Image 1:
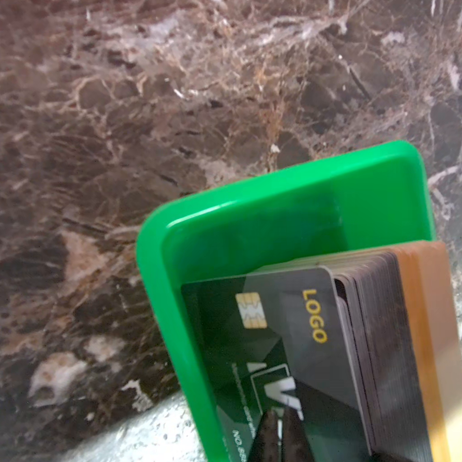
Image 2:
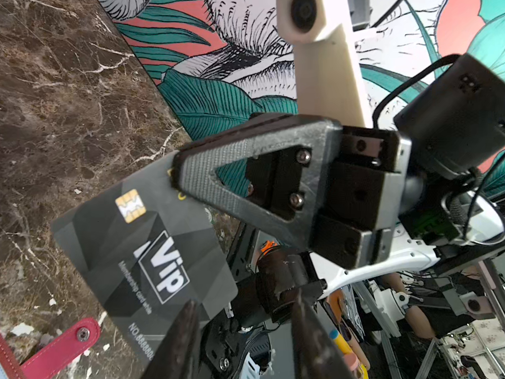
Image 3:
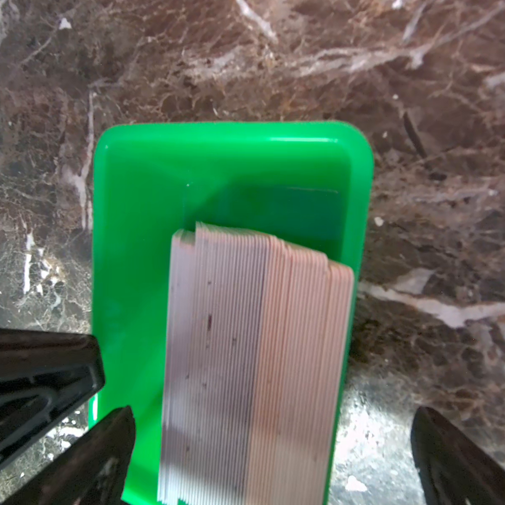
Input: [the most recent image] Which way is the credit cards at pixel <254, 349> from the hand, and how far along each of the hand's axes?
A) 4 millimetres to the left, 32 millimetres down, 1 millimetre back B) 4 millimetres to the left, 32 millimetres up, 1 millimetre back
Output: B
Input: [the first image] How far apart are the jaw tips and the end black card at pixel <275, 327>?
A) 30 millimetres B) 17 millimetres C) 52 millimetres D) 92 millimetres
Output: A
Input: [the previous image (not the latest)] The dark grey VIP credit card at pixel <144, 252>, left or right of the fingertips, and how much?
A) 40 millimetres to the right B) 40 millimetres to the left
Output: B
